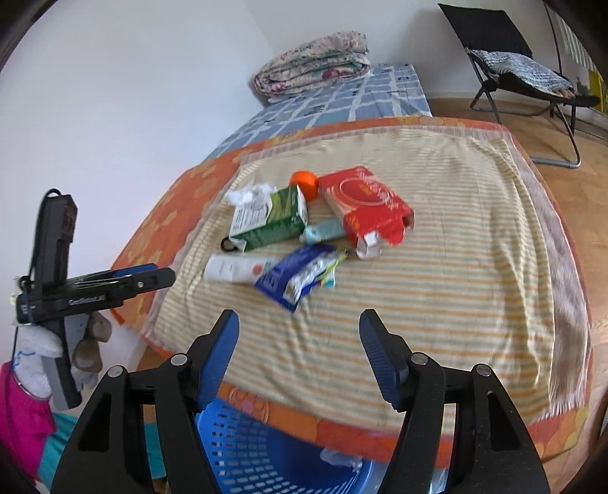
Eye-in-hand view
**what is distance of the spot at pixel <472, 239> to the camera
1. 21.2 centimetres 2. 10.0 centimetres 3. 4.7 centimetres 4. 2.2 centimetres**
1

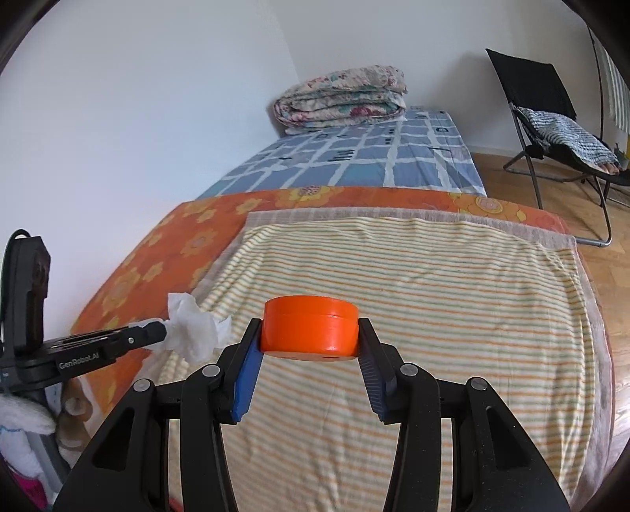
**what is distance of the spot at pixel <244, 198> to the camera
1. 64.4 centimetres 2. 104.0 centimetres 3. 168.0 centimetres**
1

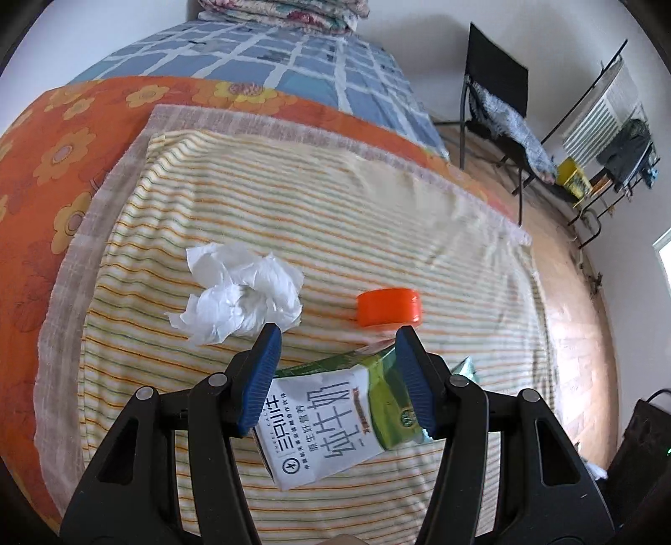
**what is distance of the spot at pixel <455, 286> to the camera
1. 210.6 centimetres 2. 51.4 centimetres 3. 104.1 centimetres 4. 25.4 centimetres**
4

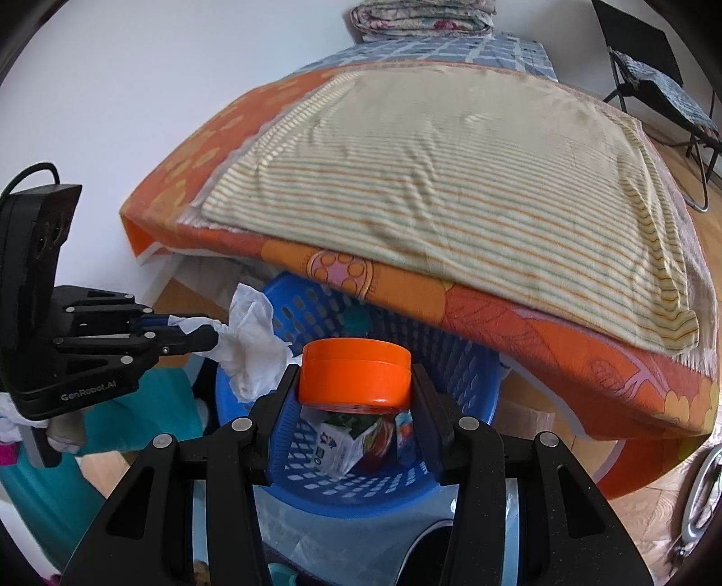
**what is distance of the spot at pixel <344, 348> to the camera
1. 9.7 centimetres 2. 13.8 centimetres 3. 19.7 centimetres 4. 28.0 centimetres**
1

